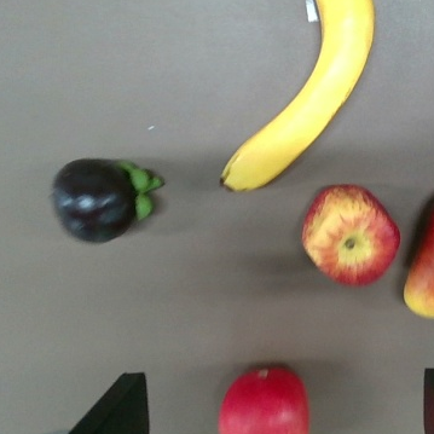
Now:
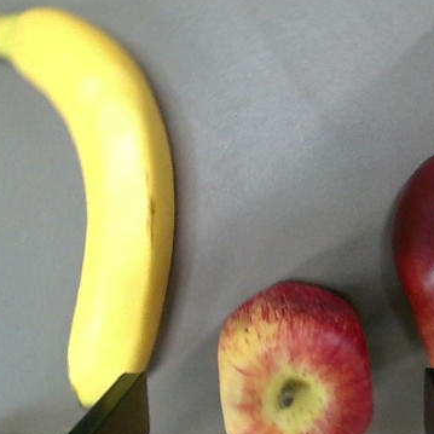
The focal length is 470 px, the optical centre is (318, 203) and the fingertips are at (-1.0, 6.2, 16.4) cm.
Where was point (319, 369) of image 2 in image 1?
[376, 241]
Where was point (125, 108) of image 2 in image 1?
[360, 47]
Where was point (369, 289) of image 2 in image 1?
[400, 219]
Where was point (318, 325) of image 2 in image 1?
[387, 221]
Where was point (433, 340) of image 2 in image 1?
[424, 261]
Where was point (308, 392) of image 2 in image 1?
[360, 248]
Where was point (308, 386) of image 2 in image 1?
[362, 245]
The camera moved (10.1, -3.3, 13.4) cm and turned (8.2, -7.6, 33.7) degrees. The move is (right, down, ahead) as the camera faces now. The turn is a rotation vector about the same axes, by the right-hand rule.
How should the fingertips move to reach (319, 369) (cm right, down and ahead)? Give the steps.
Match in image 1: (376, 241)
Lens distortion: small
Without the rotation = (376, 241) rotated by (-8.2, 7.6, -33.7) degrees = (470, 249)
Parallax in x = 470 − 319 = 151 px
Pixels from centre = 470 − 318 = 152 px
Depth = (focal length × move right − pixels from centre × move ahead) / parallax = (470 × 10.1 − 152 × 13.4) / 151 = (4747 − 2036.8) / 151 = 2710.2 / 151 = 17.9 cm
Right of the camera = (x − centre x) × depth / focal length = (319 − 318) × 17.9 / 470 = 0.0 cm
Down from the camera = (y − centre y) × depth / focal length = (369 − 203) × 17.9 / 470 = 6.3 cm
Offset = (right, down, depth) − fingertips = (0.0, 6.3, 17.9) − (-1.0, 6.2, 16.4) = (1.0, 0.1, 1.5) cm
Between the fingers? maybe
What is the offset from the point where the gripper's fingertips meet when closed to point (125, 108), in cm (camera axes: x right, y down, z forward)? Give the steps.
Match in image 1: (360, 47)
Lens distortion: small
Without the rotation = (360, 47) rotated by (-8.2, 7.6, -33.7) degrees = (345, 100)
Parallax in x = 345 − 125 = 220 px
Pixels from centre = 345 − 318 = 27 px
Depth = (focal length × move right − pixels from centre × move ahead) / parallax = (470 × 10.1 − 27 × 13.4) / 220 = (4747 − 361.8) / 220 = 4385.2 / 220 = 19.9 cm
Right of the camera = (x − centre x) × depth / focal length = (125 − 318) × 19.9 / 470 = -8.2 cm
Down from the camera = (y − centre y) × depth / focal length = (108 − 203) × 19.9 / 470 = -4.0 cm
Offset = (right, down, depth) − fingertips = (-8.2, -4.0, 19.9) − (-1.0, 6.2, 16.4) = (-7.2, -10.2, 3.5) cm
Between the fingers? no
